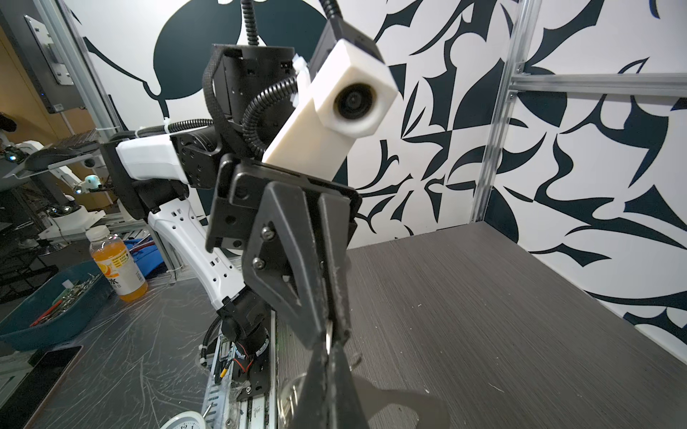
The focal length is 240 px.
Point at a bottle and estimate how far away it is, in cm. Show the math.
Position in the image: (111, 254)
Edge pixels: (93, 227), (139, 297)
Span in the image = sqrt((139 - 93)**2 + (297 - 227)**2) = 84 px
Physical span ~ 20.3 cm
Depth = focal length * physical span / span in the image = 240 * 20.3 / 84 = 58.0 cm
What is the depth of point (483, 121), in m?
0.735
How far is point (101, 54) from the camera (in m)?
0.503
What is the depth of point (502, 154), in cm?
75.5
